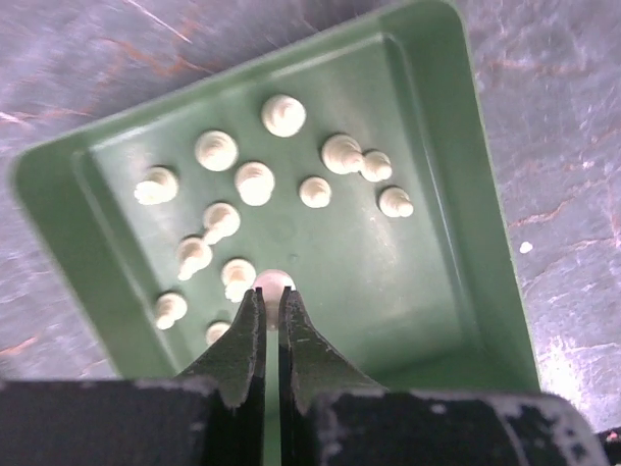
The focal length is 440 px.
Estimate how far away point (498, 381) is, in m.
0.24
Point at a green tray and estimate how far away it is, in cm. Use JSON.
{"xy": [407, 280], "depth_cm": 25.4}
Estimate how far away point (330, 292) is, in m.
0.25
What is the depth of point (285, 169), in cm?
23.0
